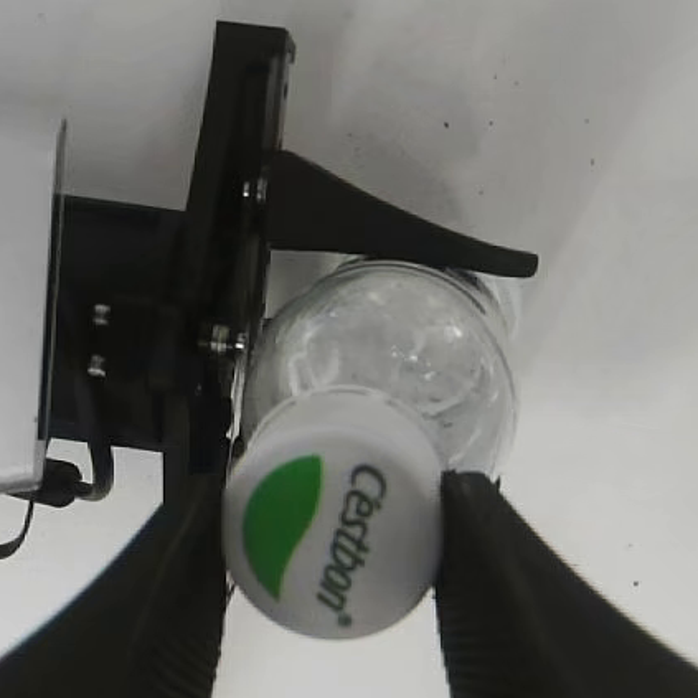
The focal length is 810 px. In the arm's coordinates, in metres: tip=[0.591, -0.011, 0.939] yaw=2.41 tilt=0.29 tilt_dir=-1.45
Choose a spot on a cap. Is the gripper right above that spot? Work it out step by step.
Cap: pixel (334, 535)
Where the gripper would land: (334, 535)
Gap right in the image ≈ 0.002 m
Gap up in the image ≈ 0.005 m
Image right, in the arm's axes = (cos(yaw), sin(yaw)) = (cos(2.41), sin(2.41)) = (-0.744, 0.668)
Image up, in the arm's axes = (-sin(yaw), cos(yaw)) = (-0.668, -0.744)
Move = gap right × image right + gap up × image up = 0.002 × (-0.744, 0.668) + 0.005 × (-0.668, -0.744) = (-0.005, -0.002) m
Target = tip + move = (0.591, -0.011) + (-0.005, -0.002) = (0.586, -0.013) m
Length of the move = √((-0.005)² + (-0.002)²) = 0.005 m
Lined up (within 0.02 m)? 0.005 < 0.02, so yes
